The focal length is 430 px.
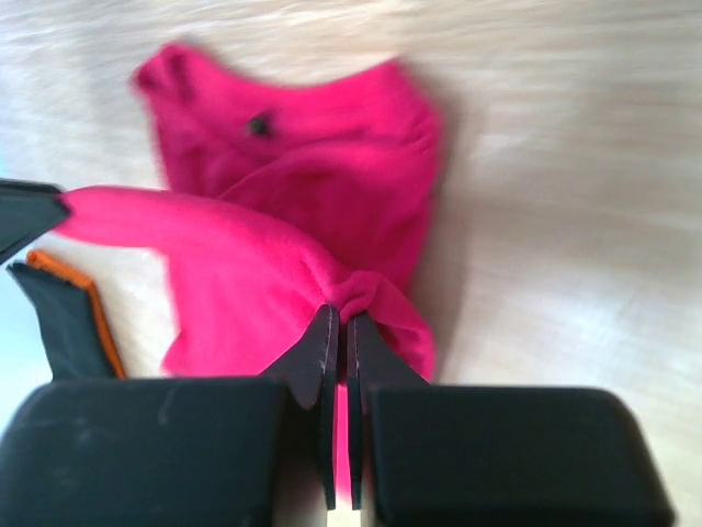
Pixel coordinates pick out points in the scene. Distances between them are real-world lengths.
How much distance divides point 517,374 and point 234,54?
0.688 feet

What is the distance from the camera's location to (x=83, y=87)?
1.129ft

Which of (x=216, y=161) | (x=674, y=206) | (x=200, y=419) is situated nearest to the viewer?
(x=200, y=419)

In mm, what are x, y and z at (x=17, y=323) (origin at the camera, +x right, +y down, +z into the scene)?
(-550, 99, 696)

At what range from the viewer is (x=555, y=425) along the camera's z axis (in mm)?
33

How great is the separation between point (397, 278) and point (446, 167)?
2.07 inches

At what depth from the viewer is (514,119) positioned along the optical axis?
149mm

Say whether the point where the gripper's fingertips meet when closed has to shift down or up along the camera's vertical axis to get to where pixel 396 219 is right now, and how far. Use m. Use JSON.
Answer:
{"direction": "up", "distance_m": 0.036}

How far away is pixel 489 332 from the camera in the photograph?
0.609 ft

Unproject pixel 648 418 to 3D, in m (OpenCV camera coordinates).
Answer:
(0.108, 0.057, 0.155)

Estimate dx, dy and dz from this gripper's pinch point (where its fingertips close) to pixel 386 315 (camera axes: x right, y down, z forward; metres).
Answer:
(0.015, 0.001, 0.003)

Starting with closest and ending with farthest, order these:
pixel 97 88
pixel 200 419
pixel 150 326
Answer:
pixel 200 419 < pixel 97 88 < pixel 150 326

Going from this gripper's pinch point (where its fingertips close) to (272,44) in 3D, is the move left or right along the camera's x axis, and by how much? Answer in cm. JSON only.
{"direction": "left", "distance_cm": 3.6}

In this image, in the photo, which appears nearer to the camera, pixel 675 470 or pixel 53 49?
pixel 675 470

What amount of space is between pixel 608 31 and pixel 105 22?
31.1 cm

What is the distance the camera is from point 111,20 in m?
0.285

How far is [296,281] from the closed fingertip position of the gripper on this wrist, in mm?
28

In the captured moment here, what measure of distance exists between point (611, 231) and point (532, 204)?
0.027m

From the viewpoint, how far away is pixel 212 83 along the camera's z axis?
0.764ft

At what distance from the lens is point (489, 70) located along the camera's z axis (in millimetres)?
148

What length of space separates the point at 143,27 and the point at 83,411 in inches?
11.91

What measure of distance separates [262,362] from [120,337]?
1.159ft

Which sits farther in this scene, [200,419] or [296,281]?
[296,281]

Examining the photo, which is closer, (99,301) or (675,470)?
(675,470)

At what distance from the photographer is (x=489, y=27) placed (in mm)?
143

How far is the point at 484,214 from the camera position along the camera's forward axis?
168 millimetres

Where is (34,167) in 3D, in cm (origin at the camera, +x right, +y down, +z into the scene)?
(-36.7, -11.0, 49.1)
